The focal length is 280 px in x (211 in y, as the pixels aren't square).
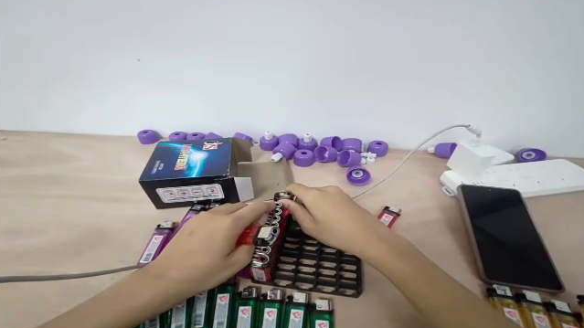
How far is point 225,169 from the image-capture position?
38.6 cm

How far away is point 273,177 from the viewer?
0.49m

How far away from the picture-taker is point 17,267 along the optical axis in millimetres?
342

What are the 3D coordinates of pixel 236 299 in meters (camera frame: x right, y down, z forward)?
(-0.058, 0.187, 0.302)

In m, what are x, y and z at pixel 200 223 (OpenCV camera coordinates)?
(-0.084, 0.072, 0.261)

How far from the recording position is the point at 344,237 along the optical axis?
28.3 cm

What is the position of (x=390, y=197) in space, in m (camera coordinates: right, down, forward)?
(0.153, 0.068, 0.450)

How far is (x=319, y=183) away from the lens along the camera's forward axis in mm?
473

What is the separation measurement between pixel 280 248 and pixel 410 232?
17.8cm

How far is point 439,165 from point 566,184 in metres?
0.17

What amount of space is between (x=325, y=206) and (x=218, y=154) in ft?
0.66

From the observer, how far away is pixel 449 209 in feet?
1.41

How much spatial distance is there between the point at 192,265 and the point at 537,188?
19.74 inches

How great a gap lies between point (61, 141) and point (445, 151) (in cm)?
78.2

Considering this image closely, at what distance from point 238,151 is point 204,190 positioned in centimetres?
12.9

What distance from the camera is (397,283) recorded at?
9.94 inches

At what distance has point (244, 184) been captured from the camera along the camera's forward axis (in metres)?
0.40

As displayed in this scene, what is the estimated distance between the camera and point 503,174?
46.4 cm
